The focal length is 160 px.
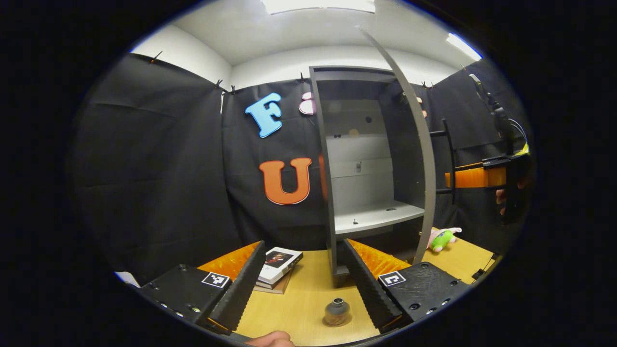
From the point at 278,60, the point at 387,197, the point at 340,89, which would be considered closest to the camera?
the point at 340,89

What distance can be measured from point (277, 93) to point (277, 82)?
0.435 ft

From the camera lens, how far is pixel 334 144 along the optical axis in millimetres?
688

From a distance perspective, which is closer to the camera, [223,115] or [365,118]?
[365,118]

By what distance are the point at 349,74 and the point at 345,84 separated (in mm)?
50

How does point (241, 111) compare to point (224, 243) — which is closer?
point (224, 243)

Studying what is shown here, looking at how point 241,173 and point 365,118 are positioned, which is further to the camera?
point 241,173

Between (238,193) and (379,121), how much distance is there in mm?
920

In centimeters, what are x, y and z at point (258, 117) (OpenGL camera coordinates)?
(-31.9, 42.7, -90.7)

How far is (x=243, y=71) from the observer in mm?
1257

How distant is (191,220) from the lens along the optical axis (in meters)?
0.584

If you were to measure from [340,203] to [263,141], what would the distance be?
0.609 m

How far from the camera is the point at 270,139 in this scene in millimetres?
900

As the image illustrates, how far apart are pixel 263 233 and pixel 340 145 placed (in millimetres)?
739

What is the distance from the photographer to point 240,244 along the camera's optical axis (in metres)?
0.846

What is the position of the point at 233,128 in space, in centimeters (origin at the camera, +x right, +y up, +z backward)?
(-48.5, 34.3, -88.7)

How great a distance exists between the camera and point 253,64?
126.6cm

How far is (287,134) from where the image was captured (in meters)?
0.897

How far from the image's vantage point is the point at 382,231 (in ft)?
2.127

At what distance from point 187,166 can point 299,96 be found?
830 mm

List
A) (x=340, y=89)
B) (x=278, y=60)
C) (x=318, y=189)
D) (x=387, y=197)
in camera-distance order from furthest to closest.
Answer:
(x=278, y=60) > (x=318, y=189) > (x=387, y=197) > (x=340, y=89)

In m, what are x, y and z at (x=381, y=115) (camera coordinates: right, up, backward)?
(0.383, 0.349, -0.677)

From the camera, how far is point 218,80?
30.27 inches
